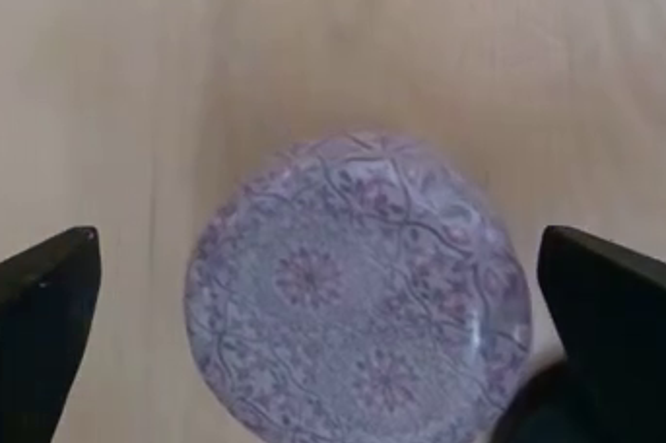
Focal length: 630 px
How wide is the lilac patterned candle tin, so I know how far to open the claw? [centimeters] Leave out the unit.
5.9
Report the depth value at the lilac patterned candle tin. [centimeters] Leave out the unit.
11.0
